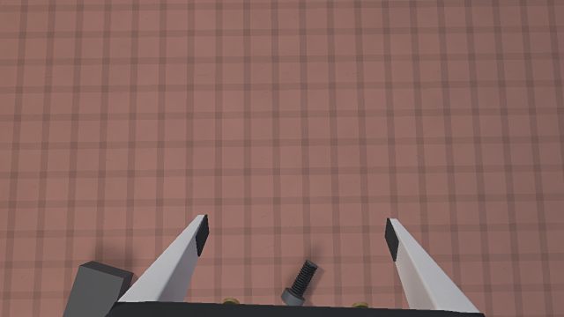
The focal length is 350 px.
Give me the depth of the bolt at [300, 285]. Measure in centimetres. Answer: The camera is 36.8 cm from the bolt at [300, 285].
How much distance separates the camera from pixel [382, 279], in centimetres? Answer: Looks like 38.6 cm.
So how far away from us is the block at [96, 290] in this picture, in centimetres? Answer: The camera is 36.0 cm from the block at [96, 290].
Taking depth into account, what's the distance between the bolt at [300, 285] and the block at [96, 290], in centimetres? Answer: It's about 21.1 cm.
